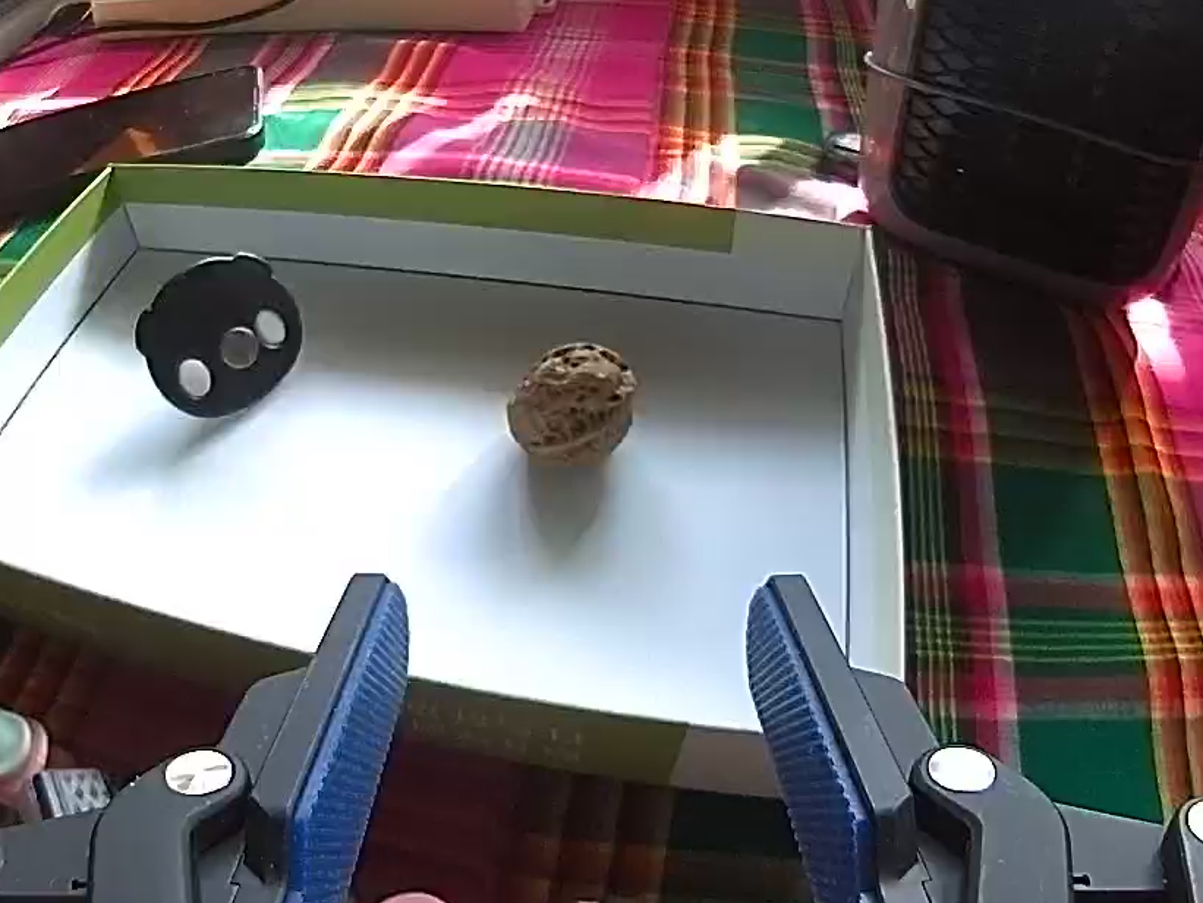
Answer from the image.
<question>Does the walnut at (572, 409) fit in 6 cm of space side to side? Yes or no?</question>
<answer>yes</answer>
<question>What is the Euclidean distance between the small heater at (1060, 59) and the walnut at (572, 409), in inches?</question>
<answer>6.7 in</answer>
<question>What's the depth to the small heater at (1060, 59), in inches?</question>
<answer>8.6 in</answer>
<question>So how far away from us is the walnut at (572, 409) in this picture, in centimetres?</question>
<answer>20.6 cm</answer>
